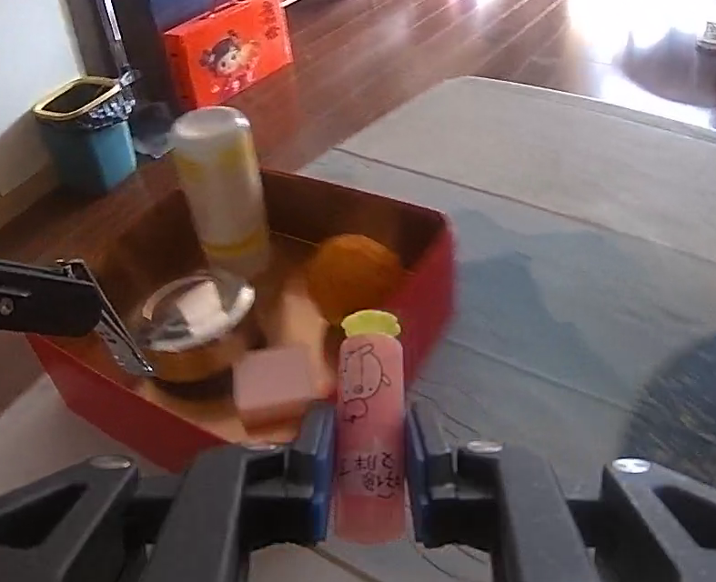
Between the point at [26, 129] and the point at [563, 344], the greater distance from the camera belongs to the point at [26, 129].
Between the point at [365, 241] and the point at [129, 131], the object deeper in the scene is the point at [129, 131].
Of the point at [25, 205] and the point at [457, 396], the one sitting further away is the point at [25, 205].
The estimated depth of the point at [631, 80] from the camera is 2.27m.
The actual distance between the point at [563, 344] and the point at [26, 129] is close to 1.92m.
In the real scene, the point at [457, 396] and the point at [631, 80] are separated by 2.29m, point to point.
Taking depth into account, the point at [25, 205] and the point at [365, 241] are 1.89m apart.
